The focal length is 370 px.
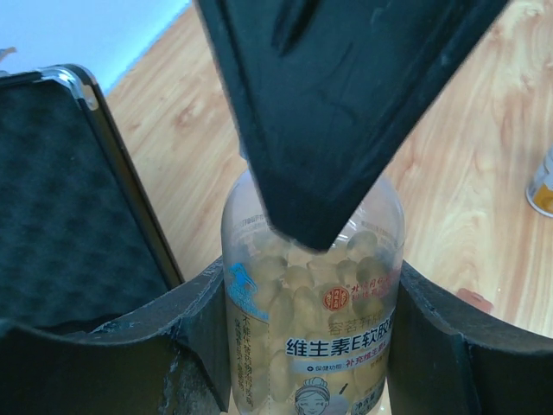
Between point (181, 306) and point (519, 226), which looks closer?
point (181, 306)

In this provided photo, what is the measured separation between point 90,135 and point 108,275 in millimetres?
121

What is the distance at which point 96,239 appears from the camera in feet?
0.98

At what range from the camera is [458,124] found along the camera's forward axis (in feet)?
1.34

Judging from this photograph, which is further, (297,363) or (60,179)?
(60,179)

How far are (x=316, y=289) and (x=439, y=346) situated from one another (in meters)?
0.03

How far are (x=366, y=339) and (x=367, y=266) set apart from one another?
0.069 ft

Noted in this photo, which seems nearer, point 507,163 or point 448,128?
point 507,163

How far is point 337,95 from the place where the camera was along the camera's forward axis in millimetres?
53

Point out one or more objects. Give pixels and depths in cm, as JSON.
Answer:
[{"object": "pill bottle", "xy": [310, 363], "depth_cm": 9.1}]

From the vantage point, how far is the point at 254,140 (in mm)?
61

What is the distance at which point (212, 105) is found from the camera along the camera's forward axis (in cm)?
51.8

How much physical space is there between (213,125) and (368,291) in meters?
0.44

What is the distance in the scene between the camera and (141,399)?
2.39 inches

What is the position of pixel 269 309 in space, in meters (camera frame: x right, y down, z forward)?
(-0.001, 0.024, 0.089)

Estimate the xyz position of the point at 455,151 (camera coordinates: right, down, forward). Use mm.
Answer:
(197, -61, 391)

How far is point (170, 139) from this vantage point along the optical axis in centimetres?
50.1

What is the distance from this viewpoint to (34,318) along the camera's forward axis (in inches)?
13.58
